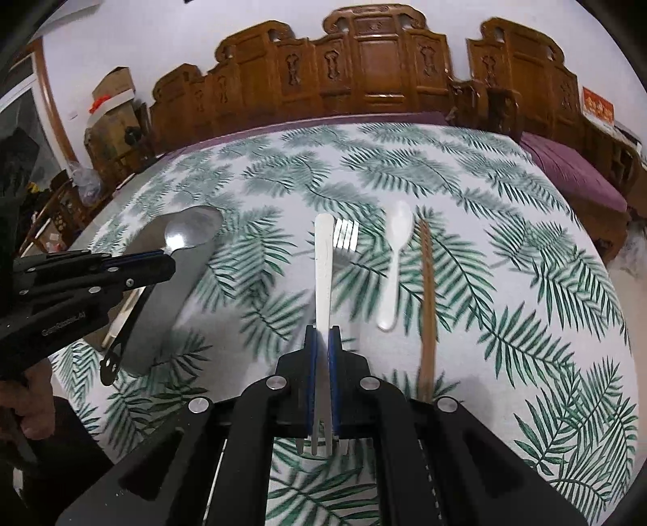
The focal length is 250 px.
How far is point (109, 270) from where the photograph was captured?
4.07 inches

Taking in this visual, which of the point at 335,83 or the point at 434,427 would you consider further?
the point at 335,83

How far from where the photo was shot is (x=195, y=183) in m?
0.510

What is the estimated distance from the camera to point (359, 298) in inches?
8.65

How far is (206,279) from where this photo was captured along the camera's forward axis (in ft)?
0.897

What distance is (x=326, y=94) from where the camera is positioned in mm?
1050

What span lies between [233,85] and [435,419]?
1693 millimetres

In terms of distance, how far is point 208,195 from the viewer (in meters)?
0.436

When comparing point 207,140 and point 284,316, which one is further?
point 207,140

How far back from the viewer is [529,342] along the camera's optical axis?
0.152m

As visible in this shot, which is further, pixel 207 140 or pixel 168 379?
pixel 207 140

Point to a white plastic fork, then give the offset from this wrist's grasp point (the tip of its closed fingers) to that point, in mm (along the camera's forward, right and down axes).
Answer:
[324,263], offset (18, 0, -42)

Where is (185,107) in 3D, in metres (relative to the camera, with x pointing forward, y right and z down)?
(1.272, -0.965, -1.172)

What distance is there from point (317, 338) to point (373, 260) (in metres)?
0.143

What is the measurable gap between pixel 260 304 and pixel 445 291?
0.174 m

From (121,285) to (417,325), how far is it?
0.700ft

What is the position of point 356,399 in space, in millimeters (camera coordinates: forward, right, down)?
(76, 12, 43)

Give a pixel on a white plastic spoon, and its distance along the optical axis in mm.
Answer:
(398, 231), 255 mm

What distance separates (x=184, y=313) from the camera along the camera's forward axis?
244mm

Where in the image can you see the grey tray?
(162,324)
